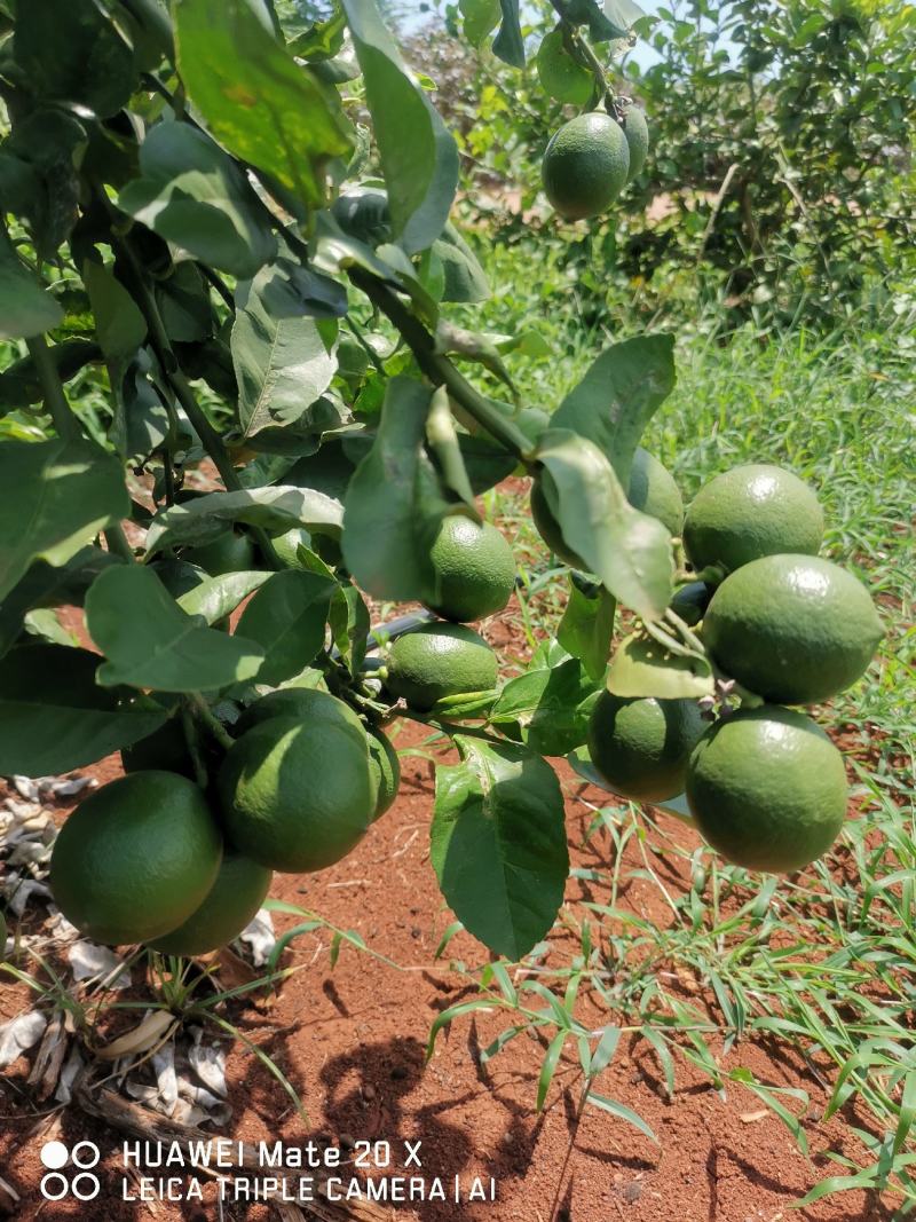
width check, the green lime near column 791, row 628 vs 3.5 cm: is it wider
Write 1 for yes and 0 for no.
1

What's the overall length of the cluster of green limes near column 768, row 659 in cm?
13.5

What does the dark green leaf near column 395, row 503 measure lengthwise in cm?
7.0

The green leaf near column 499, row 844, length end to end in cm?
9.3

